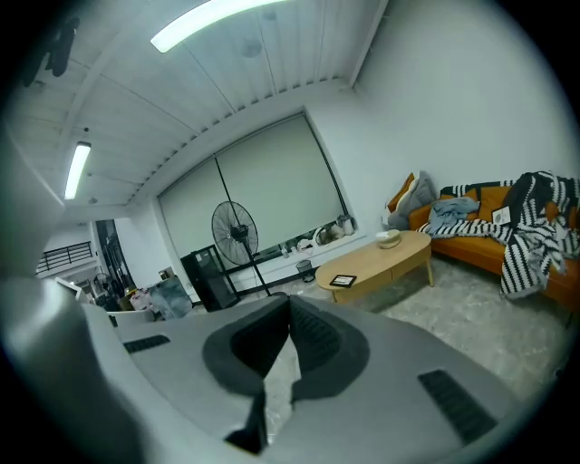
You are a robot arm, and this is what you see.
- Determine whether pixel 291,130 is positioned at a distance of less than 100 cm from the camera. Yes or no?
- no
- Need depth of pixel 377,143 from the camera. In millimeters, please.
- 1675 mm, roughly.
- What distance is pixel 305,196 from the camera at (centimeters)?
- Close to 210.8 cm.
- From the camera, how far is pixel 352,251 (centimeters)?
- About 120.5 cm.
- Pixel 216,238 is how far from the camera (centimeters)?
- 144.6 cm from the camera.
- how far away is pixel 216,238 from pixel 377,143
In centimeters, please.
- I get 260.6 cm.
